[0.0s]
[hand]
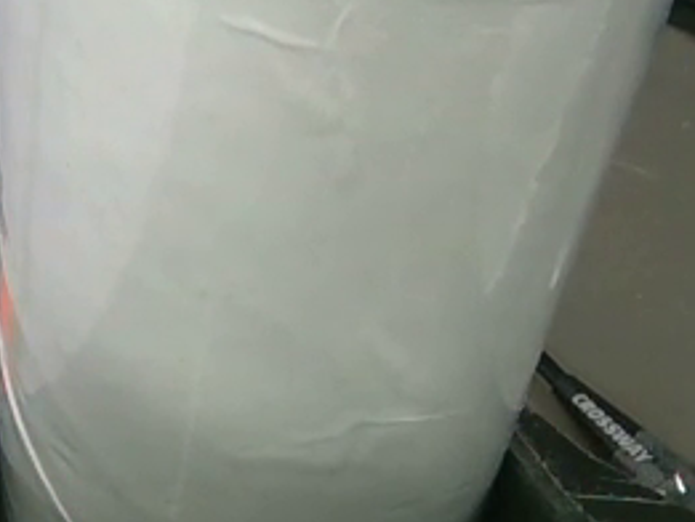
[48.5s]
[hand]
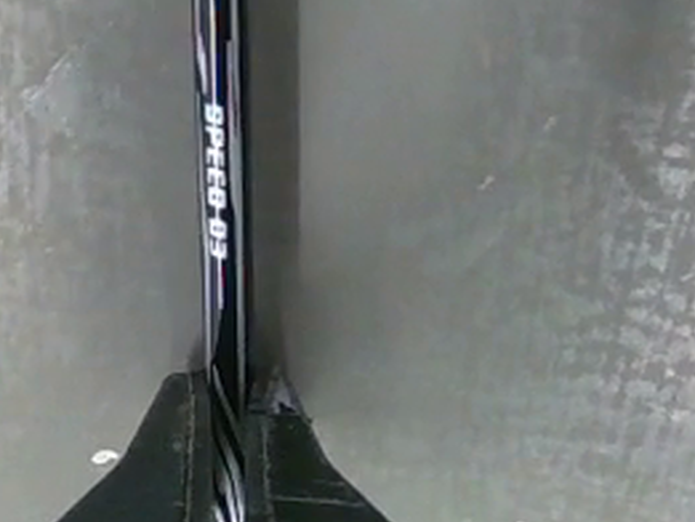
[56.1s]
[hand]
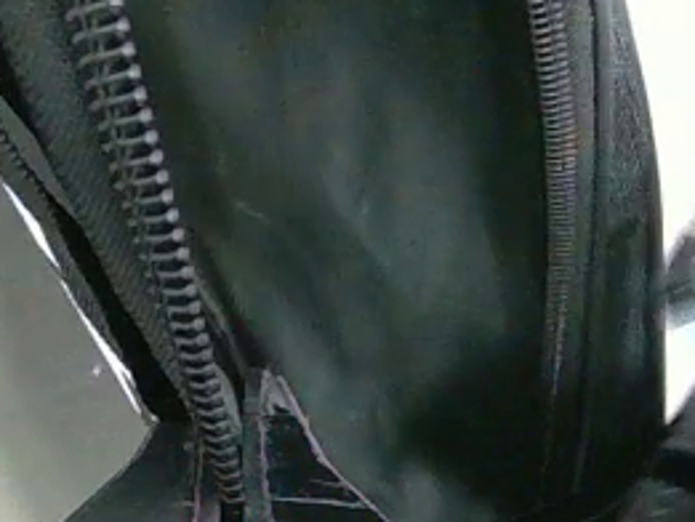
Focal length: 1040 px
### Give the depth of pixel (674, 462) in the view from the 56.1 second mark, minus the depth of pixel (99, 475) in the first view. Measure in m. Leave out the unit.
0.091

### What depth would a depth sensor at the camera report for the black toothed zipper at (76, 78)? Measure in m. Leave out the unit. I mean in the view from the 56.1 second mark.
0.097

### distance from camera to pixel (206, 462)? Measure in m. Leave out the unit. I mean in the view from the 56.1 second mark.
0.107

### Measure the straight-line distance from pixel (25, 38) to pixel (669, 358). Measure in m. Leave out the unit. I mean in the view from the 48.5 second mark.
0.096

